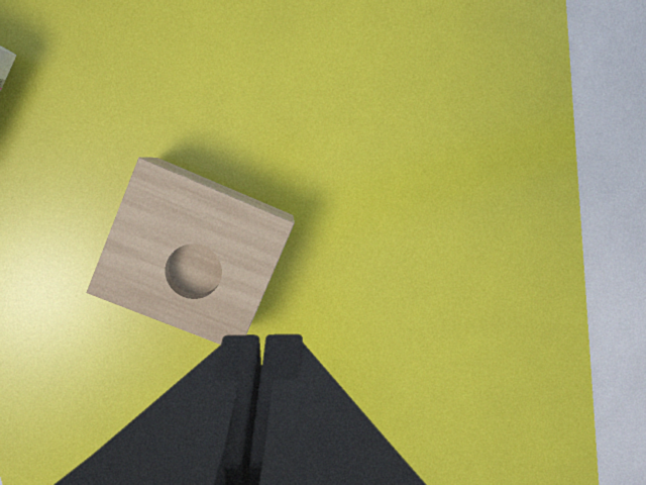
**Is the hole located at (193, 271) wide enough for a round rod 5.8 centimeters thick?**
No

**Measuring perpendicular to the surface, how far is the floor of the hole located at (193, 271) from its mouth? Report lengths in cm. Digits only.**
1.1

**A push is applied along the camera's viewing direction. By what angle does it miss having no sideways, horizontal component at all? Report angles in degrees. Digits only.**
10

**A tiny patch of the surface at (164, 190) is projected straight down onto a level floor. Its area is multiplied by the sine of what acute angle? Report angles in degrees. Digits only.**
90

